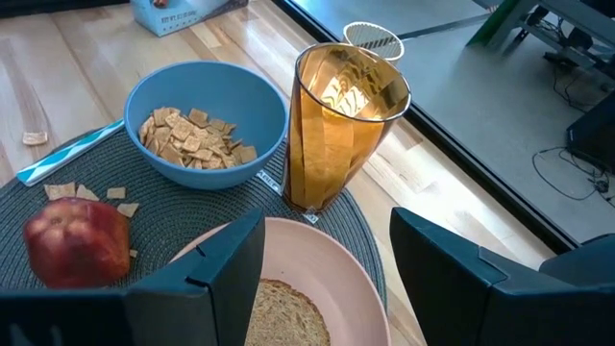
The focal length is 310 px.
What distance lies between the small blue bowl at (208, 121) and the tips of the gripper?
Roughly 29.8 centimeters
